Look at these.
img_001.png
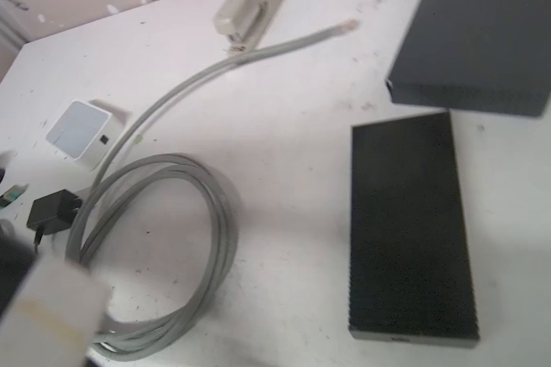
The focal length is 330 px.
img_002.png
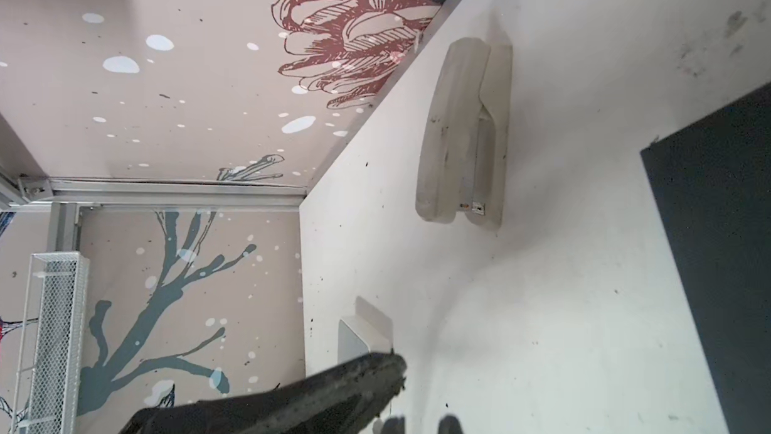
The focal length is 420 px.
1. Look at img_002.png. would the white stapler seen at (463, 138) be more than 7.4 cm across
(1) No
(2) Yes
1
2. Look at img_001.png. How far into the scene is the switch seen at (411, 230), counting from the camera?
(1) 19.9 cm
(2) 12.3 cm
1
